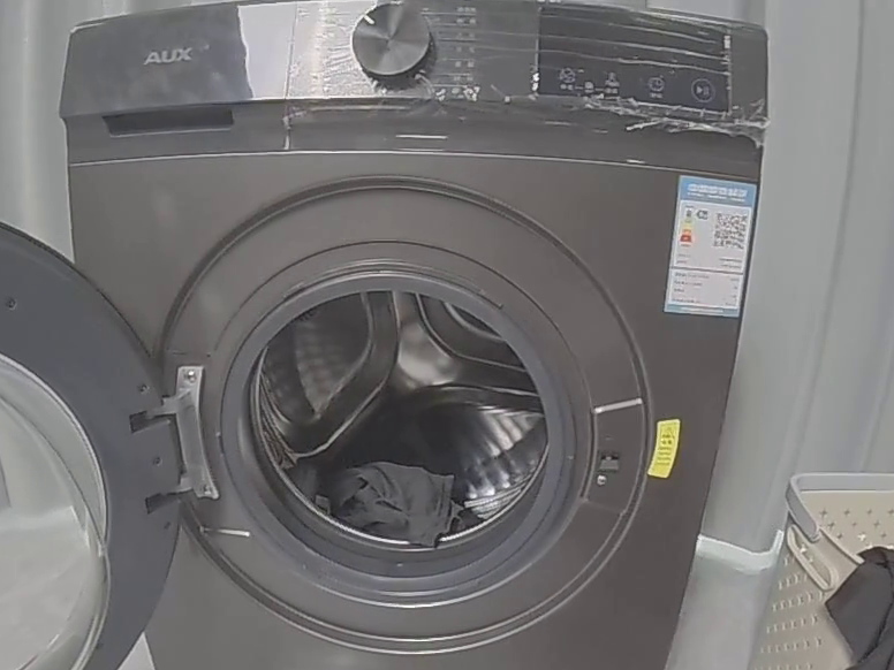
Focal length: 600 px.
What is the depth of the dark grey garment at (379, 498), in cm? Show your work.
Actual size ≈ 17.1 cm
Edges: (327, 487), (457, 515)
Apparent size = √((457 − 327)² + (515 − 487)²) = 133 px
Depth = focal length × actual size / apparent size = 600 × 17.1 / 133 = 77.1 cm
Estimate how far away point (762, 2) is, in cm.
89.5
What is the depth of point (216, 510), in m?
0.57
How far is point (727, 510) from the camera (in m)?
1.20
